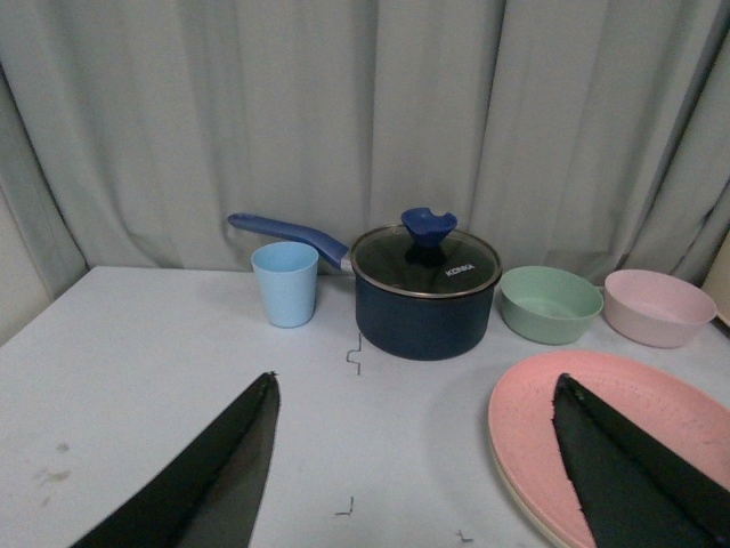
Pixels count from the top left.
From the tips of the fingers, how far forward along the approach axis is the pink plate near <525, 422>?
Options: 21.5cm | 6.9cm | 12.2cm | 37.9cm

21.5cm

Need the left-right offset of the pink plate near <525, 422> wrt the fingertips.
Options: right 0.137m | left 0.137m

right 0.137m

